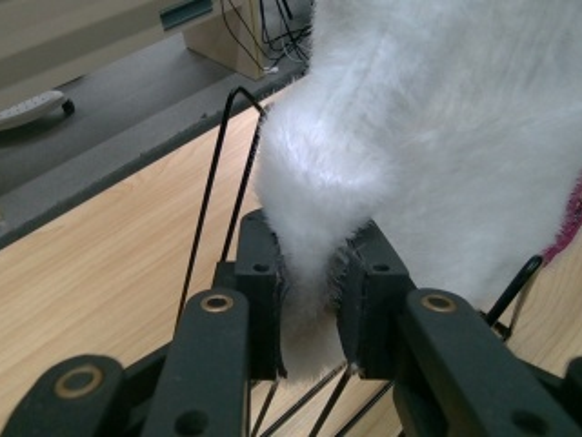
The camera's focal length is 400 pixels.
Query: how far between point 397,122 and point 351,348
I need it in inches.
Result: 2.1 in
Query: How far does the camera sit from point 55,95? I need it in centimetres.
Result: 156.1 cm
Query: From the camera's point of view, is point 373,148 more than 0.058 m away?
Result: yes
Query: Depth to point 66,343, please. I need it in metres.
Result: 0.303 m
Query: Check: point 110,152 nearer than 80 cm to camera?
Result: no
